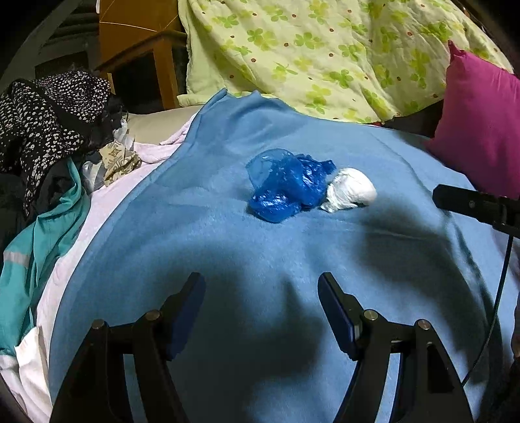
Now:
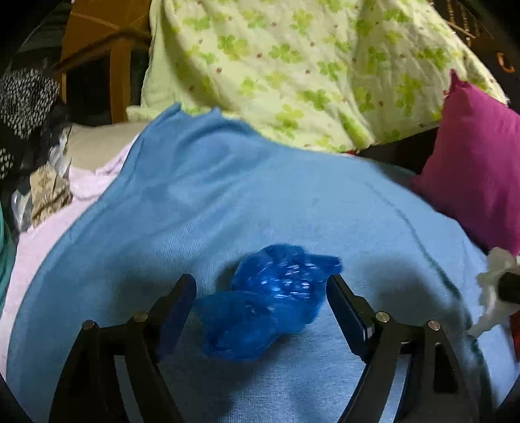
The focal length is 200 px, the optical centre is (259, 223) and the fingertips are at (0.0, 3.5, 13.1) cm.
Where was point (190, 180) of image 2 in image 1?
[240, 142]
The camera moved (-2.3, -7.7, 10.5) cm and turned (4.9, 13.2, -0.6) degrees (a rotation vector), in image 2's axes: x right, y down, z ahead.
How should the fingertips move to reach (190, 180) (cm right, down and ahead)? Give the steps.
Match in image 1: (240, 142)
Lens distortion: too large to triangulate
Estimated depth ≈ 30.6 cm
Right of the camera ≈ -11.3 cm
Down from the camera ≈ -7.0 cm
Offset = (right, down, depth) − fingertips = (-11.3, -7.0, 30.6) − (0.0, 3.5, 13.1) = (-11.3, -10.5, 17.5) cm
Would the fingertips close on that exact spot? no
